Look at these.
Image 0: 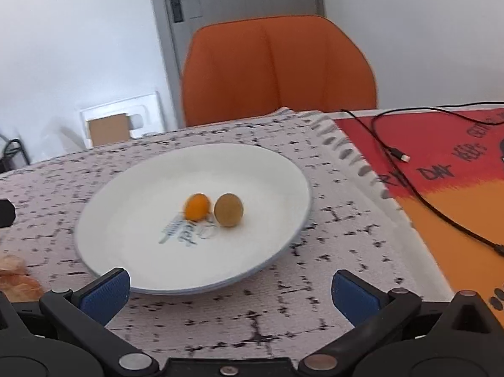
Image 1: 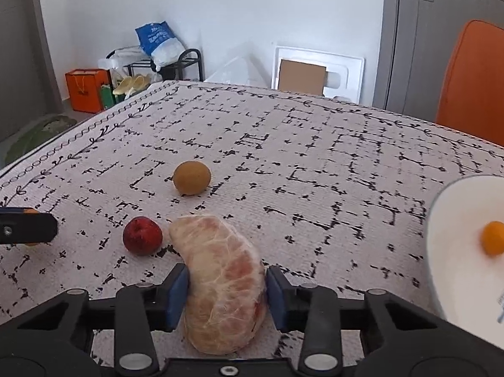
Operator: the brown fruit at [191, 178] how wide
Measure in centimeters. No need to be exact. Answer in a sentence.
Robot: The brown fruit at [191, 178] is roughly 3 centimetres across.
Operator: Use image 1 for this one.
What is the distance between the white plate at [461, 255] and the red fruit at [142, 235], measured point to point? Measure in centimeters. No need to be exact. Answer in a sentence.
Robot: The red fruit at [142, 235] lies at a distance from the white plate at [461, 255] of about 20 centimetres.
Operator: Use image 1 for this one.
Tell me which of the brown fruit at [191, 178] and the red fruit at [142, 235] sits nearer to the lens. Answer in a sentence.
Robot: In the comparison between the brown fruit at [191, 178] and the red fruit at [142, 235], the closer to the camera is the red fruit.
